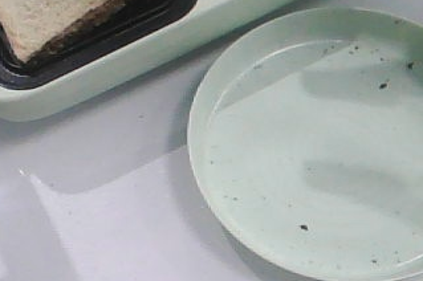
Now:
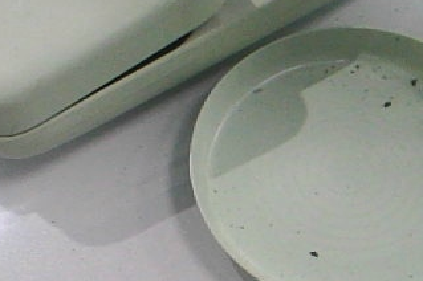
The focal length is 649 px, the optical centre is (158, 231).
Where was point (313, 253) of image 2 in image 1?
[303, 227]
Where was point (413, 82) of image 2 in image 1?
[409, 65]
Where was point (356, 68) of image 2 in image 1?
[354, 49]
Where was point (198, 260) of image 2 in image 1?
[191, 228]
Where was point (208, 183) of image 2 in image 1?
[205, 154]
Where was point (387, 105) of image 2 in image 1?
[383, 87]
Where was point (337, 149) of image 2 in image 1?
[332, 127]
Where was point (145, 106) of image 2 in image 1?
[147, 77]
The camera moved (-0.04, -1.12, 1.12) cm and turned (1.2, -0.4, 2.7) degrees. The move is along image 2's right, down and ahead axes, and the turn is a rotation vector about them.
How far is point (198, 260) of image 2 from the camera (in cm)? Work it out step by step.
In image 1: (191, 228)
Lens distortion: small
With the camera's turn undone = (191, 228) rotated by (-1.2, 0.4, -2.7) degrees = (196, 240)
Disparity in y = 240 - 260 = -20 px
Pixels from centre = 240 - 231 = 9 px
Depth = (focal length × move down - pixels from centre × move ahead) / disparity = (649 × (-1.12) - 9 × 1.12) / (-20) = (-726.88 - 10.08) / (-20) = -736.96 / (-20) = 36.8 cm
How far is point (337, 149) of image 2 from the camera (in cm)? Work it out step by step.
In image 1: (332, 127)
Lens distortion: small
With the camera's turn undone = (332, 127) rotated by (-1.2, 0.4, -2.7) degrees = (332, 133)
Disparity in y = 133 - 149 = -16 px
Pixels from centre = 133 - 231 = -98 px
Depth = (focal length × move down - pixels from centre × move ahead) / disparity = (649 × (-1.12) - (-98) × 1.12) / (-16) = (-726.88 - (-109.76)) / (-16) = -617.12 / (-16) = 38.6 cm
